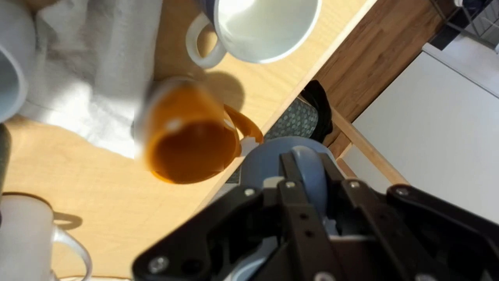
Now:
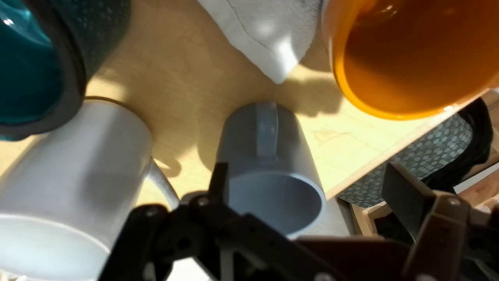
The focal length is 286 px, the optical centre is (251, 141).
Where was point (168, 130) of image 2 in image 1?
[62, 198]
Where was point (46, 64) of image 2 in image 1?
out of view
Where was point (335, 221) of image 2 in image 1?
hidden
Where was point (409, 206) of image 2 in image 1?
on the gripper
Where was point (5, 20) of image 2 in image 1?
out of view
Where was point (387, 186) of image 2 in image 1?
on the gripper
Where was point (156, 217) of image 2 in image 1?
on the gripper
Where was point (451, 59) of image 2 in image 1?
[217, 144]
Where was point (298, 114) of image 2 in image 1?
hidden
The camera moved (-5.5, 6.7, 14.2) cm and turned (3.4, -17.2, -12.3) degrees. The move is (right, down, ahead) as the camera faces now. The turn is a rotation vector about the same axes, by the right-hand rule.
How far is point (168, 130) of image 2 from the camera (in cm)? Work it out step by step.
In image 1: (62, 198)
Lens distortion: small
Corrected for the turn = (62, 198) rotated by (-3.4, 17.2, 12.3) degrees = (158, 179)
Shift in y = 179 − 130 = 49 px
Pixels from centre = 179 − 141 = 38 px
Depth = (focal length × move down − pixels from centre × move ahead) / shift = (286 × 6.7 − 38 × 14.2) / 49 = (1916.2 − 539.6) / 49 = 1376.6 / 49 = 28.1 cm
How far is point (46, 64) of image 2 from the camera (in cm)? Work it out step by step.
In image 1: out of view, so can't triangulate
Estimated depth ≈ 19.5 cm
